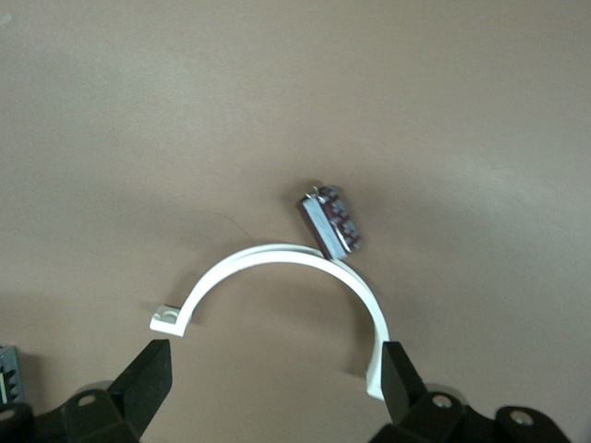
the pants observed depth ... No pants in this image
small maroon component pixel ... 327,221
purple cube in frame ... No
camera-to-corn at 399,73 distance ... Not in this picture
